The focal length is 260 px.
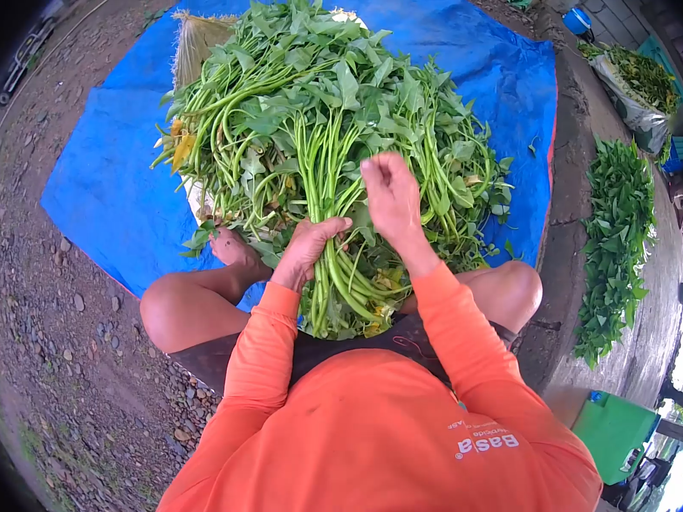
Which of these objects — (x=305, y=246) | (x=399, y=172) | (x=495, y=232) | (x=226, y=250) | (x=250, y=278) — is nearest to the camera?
(x=399, y=172)

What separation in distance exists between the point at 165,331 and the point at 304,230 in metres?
0.28

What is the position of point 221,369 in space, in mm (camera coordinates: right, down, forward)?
(-188, 172, 347)

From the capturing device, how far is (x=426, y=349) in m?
0.45

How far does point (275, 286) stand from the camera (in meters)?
0.40

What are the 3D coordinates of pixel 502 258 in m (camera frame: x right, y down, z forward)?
(0.585, 0.007, 0.832)

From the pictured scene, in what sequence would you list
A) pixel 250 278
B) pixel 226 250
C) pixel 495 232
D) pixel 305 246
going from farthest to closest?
pixel 495 232, pixel 226 250, pixel 250 278, pixel 305 246

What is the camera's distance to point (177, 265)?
2.399 ft

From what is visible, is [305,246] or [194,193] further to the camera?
[194,193]

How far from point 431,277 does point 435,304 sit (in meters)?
0.04

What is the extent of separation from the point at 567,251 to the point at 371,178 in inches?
32.29

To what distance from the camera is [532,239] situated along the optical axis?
0.85 m

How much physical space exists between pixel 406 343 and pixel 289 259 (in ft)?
0.87

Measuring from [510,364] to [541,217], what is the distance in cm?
86.6

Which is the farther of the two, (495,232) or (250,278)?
(495,232)

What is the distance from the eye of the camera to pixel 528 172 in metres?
0.86

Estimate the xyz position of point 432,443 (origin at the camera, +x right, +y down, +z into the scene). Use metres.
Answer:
(0.081, 0.170, 0.183)

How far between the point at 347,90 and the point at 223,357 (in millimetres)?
497

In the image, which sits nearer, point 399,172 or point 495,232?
point 399,172

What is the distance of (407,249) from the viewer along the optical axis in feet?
1.18

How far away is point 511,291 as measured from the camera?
40.2 centimetres

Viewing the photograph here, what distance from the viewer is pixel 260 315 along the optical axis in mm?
380

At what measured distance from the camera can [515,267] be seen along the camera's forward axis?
1.351ft
